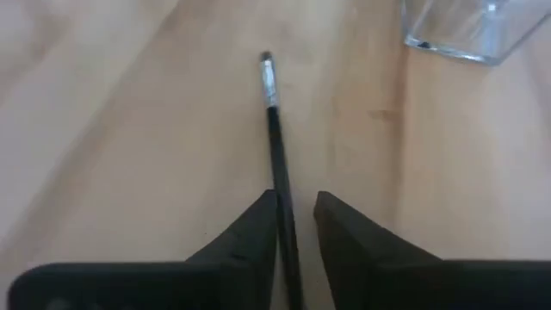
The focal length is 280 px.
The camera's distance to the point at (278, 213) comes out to 9 centimeters.
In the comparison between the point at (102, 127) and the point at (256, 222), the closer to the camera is the point at (256, 222).
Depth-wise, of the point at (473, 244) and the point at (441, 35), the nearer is the point at (473, 244).
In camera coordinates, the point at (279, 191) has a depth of 9 centimeters.
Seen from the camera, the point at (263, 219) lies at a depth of 7 centimeters.
